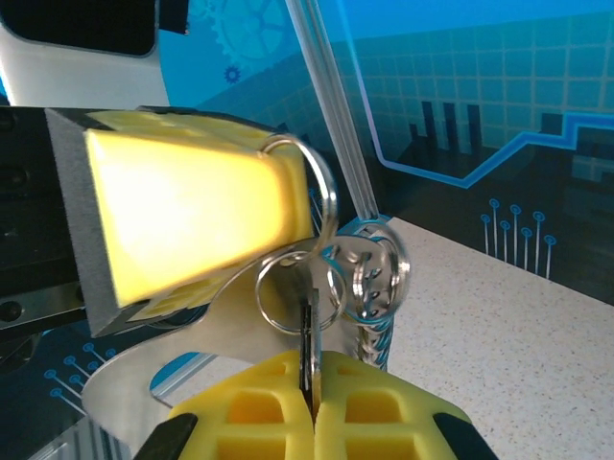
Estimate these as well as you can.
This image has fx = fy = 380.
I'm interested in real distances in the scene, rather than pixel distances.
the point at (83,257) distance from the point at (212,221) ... 40 mm.
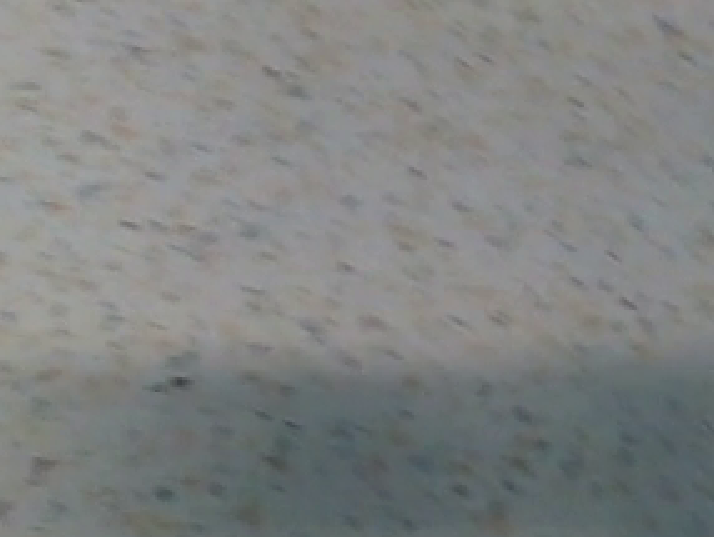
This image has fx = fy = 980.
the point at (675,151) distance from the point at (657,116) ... 9 mm.
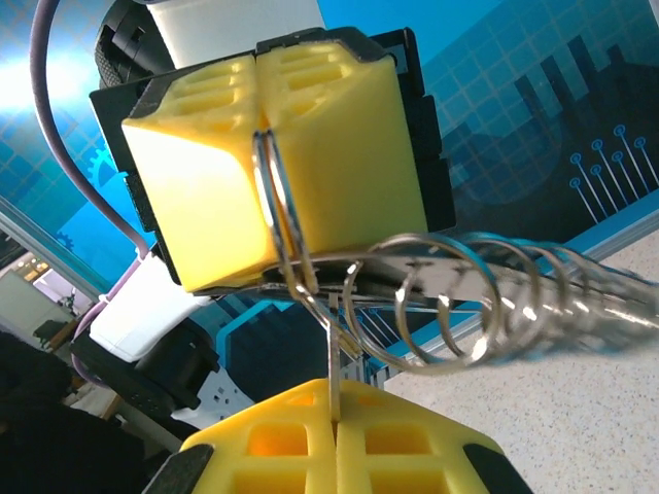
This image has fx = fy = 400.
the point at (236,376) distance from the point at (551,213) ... 722 mm.
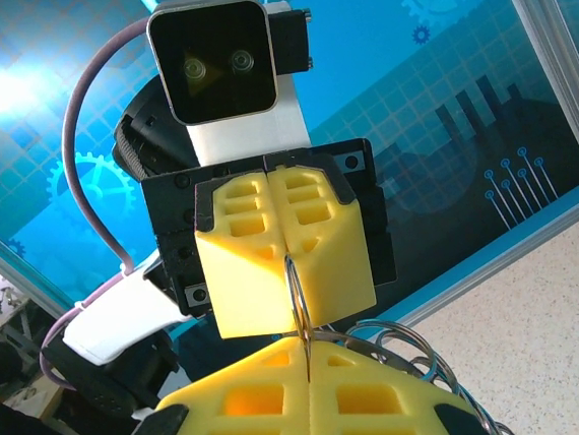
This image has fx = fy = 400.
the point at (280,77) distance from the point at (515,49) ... 680 mm.
